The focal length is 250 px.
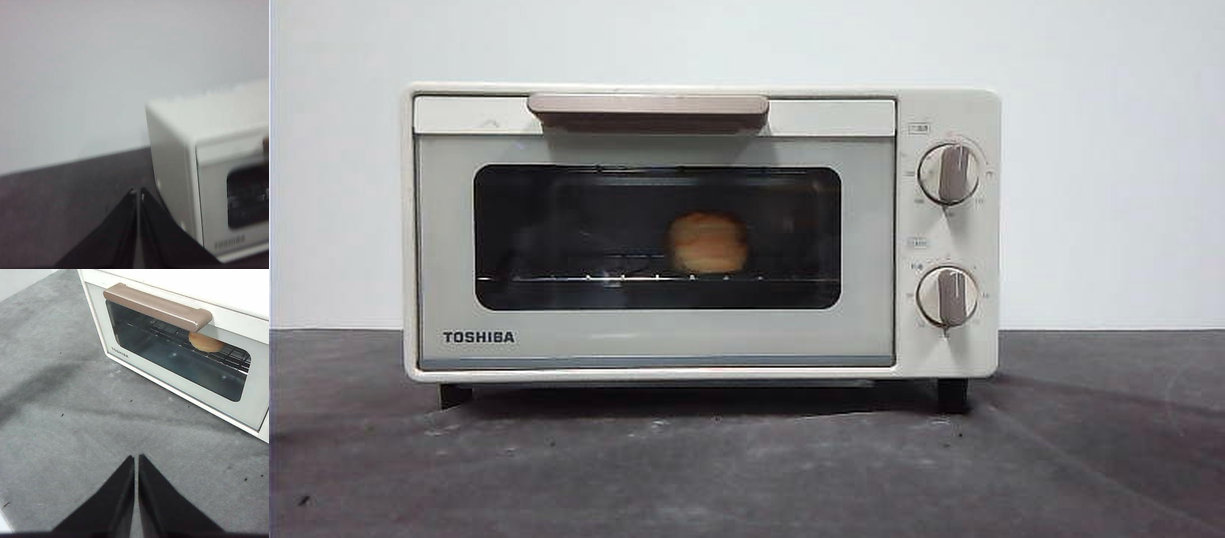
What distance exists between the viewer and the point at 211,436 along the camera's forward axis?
0.380m

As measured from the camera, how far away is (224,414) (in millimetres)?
361

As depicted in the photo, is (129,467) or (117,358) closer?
(129,467)

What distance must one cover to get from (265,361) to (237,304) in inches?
2.51

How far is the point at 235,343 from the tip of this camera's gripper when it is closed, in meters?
0.196

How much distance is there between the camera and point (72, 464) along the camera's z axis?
0.387 meters

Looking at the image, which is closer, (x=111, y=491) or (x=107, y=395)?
(x=111, y=491)

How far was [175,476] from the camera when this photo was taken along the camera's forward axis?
0.350 meters

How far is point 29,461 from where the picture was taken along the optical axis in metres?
0.402

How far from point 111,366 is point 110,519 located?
1.478ft

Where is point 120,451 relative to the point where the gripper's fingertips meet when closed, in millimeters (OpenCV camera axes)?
(-22, 45, 264)

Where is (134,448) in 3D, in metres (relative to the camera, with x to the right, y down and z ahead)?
(0.000, 0.069, 0.388)

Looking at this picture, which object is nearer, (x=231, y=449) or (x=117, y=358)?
(x=231, y=449)

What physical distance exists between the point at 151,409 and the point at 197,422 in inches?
3.05

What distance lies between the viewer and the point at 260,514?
30.7 centimetres

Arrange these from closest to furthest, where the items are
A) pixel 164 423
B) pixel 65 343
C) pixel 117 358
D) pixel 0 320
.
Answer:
pixel 164 423, pixel 117 358, pixel 65 343, pixel 0 320

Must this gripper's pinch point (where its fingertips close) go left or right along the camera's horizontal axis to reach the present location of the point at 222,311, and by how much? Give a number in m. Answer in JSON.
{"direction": "right", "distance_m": 0.084}

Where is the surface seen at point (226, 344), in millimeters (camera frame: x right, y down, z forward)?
(107, -69, 295)

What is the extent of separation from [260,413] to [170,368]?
150mm

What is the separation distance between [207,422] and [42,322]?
0.488m

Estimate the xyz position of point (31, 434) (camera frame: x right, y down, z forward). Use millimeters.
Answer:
(-175, 53, 433)

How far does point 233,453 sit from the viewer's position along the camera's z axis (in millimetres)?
358

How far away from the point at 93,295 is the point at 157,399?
0.197 meters

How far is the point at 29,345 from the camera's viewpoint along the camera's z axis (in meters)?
0.593

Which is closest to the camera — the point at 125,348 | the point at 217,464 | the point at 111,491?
the point at 111,491

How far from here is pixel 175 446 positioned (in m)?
0.379

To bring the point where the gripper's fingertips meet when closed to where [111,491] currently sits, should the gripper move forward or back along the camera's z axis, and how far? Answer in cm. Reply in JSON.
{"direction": "back", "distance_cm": 3.7}
